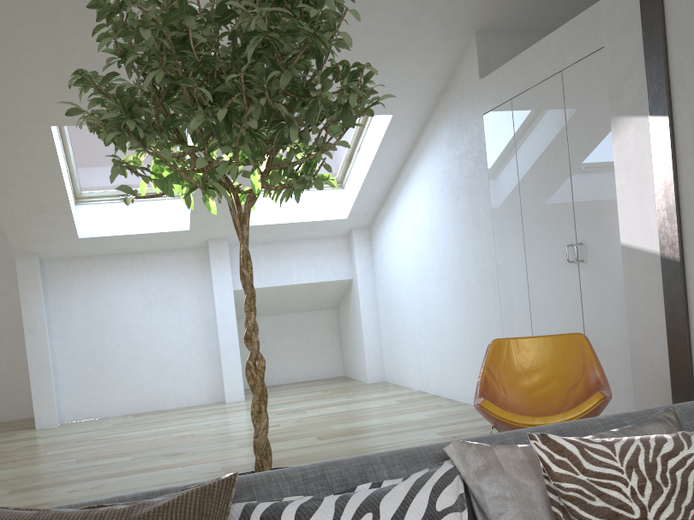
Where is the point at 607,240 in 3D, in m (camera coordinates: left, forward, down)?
(-1.48, 4.31, -0.11)

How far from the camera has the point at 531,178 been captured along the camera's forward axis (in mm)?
5077

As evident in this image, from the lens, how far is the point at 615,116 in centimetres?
393

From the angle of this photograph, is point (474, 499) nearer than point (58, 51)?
Yes

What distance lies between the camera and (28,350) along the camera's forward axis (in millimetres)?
7439

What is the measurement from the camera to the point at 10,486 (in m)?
4.94

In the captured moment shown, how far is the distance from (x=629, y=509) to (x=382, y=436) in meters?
4.00

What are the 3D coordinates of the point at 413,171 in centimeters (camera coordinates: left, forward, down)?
(-61, 710, -81)

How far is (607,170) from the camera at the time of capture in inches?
168

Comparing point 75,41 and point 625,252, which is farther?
point 75,41

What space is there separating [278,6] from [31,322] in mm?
6366

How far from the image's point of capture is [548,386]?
3.96 m

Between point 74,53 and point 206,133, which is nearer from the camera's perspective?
point 206,133

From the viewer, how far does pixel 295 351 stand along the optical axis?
9.15 meters

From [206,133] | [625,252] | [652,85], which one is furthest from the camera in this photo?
[625,252]

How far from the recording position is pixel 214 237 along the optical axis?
313 inches

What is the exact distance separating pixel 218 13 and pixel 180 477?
11.4 feet

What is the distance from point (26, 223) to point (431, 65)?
3856 millimetres

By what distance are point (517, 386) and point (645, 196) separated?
1.16 m

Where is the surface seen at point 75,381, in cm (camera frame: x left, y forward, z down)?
(275, 769, 123)

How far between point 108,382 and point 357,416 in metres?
2.96

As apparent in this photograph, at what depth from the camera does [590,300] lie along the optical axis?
4503mm

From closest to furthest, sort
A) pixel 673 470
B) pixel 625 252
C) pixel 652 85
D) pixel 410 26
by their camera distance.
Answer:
1. pixel 673 470
2. pixel 652 85
3. pixel 625 252
4. pixel 410 26
